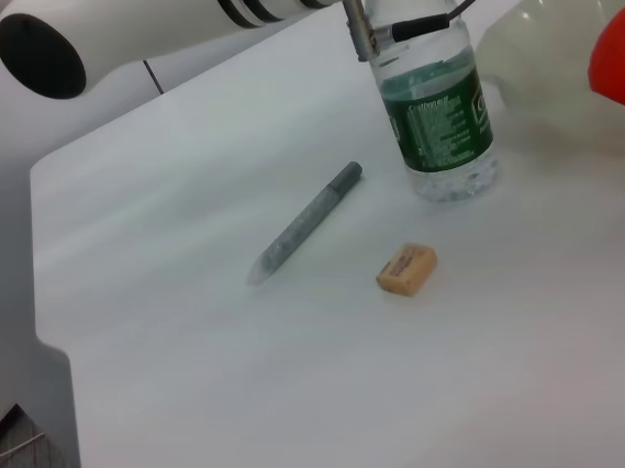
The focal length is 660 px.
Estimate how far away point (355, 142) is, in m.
0.561
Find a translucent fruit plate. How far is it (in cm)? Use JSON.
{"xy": [545, 55], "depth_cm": 50.0}
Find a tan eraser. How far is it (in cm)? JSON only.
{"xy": [406, 269], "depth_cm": 38.8}
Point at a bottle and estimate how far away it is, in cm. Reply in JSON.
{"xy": [436, 114], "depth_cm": 40.1}
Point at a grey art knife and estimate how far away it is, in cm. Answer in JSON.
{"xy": [305, 223], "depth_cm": 47.3}
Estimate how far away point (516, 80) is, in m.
0.467
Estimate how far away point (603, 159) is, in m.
0.418
